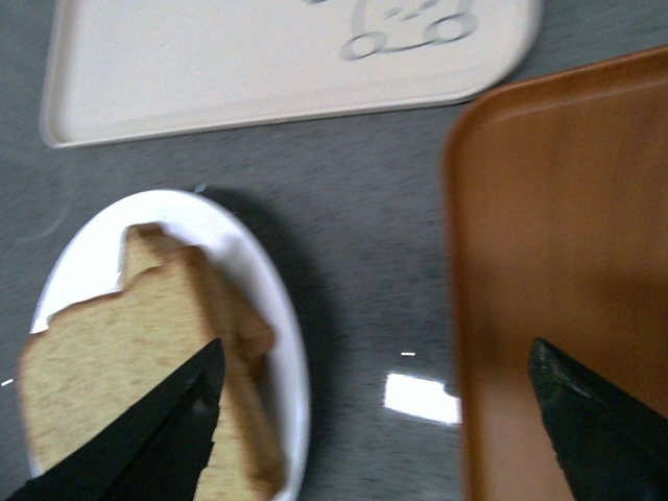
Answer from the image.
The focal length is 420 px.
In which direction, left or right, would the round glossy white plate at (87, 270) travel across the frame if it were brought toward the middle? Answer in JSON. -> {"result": "right"}
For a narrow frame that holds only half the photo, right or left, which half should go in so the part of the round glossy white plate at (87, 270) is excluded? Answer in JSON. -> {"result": "right"}
